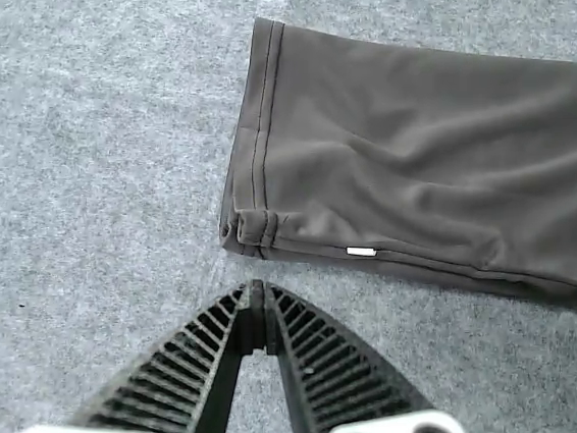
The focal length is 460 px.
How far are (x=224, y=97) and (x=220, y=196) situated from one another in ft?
0.220

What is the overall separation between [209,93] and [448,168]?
0.155 m

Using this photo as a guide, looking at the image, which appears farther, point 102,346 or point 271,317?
point 102,346

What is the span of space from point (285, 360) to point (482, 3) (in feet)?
0.951

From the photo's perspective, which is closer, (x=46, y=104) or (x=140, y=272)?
(x=140, y=272)

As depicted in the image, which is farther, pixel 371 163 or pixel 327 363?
pixel 371 163

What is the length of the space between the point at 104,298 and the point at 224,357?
0.607 ft

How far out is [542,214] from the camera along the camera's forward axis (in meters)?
0.258

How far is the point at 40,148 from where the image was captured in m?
0.298

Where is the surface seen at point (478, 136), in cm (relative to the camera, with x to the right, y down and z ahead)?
(11.1, -4.7, 27.5)

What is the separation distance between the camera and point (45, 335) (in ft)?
0.861

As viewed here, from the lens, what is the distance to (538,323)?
0.798 ft

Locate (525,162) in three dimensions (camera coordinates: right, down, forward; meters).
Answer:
(0.135, -0.031, 0.268)

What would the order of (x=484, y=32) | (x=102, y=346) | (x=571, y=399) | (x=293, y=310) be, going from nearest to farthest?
(x=293, y=310)
(x=571, y=399)
(x=102, y=346)
(x=484, y=32)

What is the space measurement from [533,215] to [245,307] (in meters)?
0.200

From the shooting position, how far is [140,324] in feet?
0.853

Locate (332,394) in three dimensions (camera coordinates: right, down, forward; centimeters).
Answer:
(0.8, 3.4, 8.8)

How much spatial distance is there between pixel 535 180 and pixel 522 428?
0.429ft

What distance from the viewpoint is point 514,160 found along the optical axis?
0.269 m

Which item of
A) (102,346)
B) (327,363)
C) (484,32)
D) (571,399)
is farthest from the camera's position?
(484,32)

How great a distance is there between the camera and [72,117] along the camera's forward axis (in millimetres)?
302

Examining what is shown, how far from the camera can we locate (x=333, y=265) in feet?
0.856

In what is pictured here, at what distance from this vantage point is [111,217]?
28.0cm
